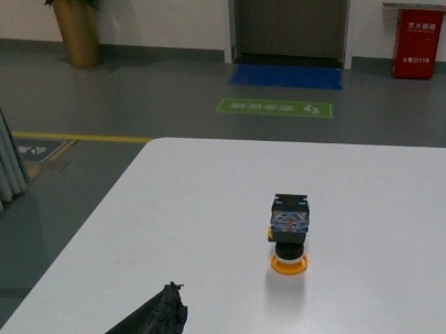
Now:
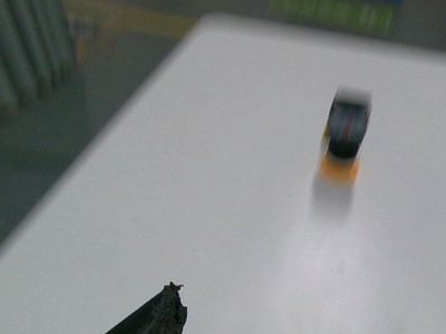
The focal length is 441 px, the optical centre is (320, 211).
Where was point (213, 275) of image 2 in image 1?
out of view
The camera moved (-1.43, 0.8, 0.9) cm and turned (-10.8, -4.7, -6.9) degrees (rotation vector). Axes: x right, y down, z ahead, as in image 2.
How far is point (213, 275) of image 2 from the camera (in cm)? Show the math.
Same point in image 1: out of view, so can't triangulate
Estimated depth ≈ 36.3 cm
